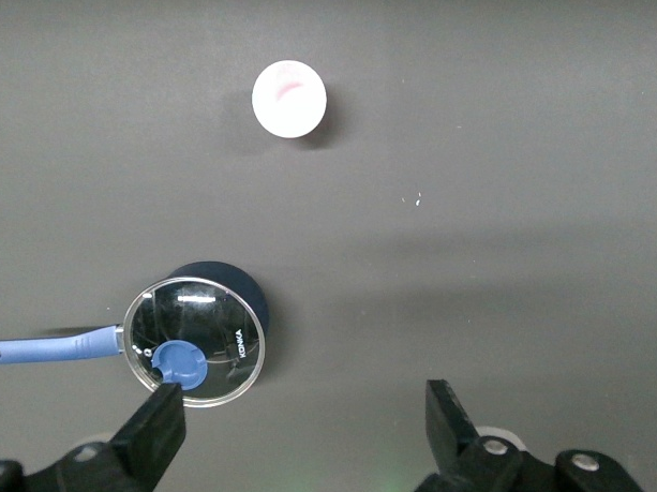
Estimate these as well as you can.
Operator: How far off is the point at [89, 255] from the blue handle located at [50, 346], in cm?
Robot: I get 12.3 centimetres.
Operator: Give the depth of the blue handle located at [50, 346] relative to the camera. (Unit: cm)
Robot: Somewhere near 52.1 centimetres.
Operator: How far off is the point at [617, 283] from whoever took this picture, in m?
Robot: Maybe 0.554 metres.
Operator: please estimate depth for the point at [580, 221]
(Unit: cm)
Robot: About 53.4 centimetres.
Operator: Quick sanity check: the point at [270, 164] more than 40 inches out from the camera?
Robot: No.
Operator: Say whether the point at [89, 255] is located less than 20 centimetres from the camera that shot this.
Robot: No.
